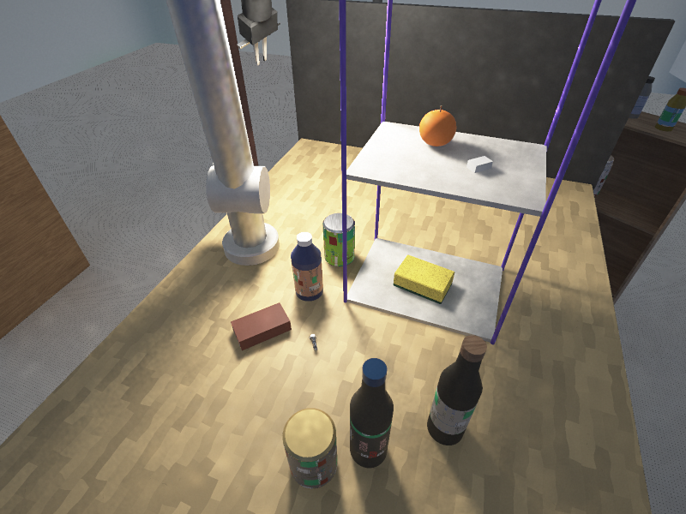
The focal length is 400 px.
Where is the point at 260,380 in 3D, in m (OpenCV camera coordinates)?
(-0.152, 0.227, 0.728)

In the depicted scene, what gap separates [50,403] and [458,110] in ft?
4.02

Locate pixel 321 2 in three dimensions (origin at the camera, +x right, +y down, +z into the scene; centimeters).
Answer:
(-6.1, -73.3, 114.7)

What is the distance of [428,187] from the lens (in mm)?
624

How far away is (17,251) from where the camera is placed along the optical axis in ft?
5.98

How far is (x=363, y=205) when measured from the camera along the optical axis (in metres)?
1.14

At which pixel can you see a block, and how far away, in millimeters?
(479, 164), 650 millimeters

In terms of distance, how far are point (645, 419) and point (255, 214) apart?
1.67 metres

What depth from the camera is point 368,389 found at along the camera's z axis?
490 millimetres

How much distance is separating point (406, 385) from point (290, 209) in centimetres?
61.1

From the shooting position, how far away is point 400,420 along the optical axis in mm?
670

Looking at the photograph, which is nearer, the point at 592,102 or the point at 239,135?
the point at 592,102

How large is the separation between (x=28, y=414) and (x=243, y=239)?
1366mm

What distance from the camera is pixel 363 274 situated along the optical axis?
917mm

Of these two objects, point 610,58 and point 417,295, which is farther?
point 417,295

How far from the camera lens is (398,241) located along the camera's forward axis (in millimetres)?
1019

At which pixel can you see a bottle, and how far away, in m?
(457,393), 0.543 m

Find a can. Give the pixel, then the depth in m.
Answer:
(335, 239), 0.890 m

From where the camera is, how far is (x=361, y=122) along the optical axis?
4.401ft
